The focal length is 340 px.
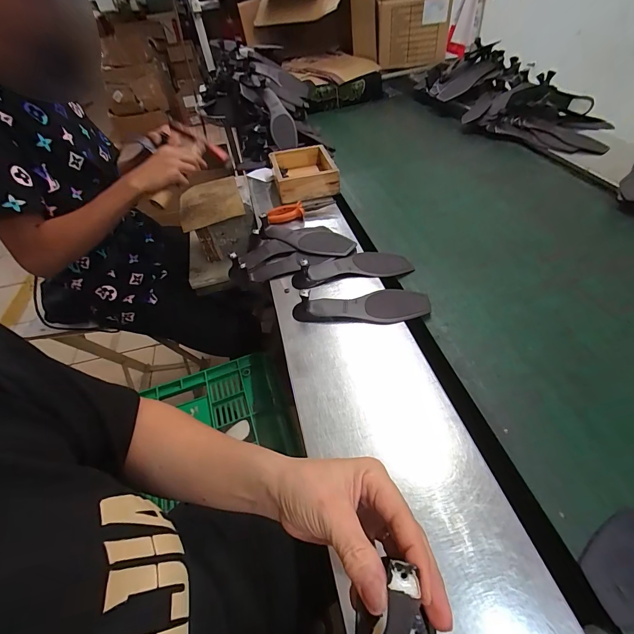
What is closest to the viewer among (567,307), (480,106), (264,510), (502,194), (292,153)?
(264,510)

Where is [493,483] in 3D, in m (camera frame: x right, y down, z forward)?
(0.195, 0.185, 0.380)

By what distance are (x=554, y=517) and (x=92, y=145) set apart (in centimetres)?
111.3

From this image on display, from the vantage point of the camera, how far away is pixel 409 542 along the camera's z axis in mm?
210

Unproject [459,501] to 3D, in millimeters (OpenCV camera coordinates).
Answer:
(153, 197, 367)

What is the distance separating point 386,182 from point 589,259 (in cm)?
49.1

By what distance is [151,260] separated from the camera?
0.91 meters

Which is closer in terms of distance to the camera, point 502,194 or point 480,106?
point 502,194

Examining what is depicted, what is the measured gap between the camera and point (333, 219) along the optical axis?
80.4 cm

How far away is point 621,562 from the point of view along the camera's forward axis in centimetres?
33.3

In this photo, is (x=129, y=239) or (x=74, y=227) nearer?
(x=74, y=227)

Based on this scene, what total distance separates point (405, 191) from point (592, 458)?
667 millimetres

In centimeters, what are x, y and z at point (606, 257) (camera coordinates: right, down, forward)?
(53.9, -11.1, 63.9)

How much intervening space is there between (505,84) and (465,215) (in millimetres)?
933

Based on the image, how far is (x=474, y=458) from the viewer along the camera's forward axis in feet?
1.31

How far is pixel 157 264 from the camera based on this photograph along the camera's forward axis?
0.92 meters

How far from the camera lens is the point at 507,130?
1052mm

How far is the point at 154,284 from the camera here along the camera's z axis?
0.91 m

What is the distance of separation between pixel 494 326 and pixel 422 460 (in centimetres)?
27.6

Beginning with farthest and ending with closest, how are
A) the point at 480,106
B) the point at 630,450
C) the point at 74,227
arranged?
the point at 480,106 > the point at 74,227 > the point at 630,450

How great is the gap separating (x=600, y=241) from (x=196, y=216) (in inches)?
33.69

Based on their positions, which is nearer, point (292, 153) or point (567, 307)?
point (567, 307)

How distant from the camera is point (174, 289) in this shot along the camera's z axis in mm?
939
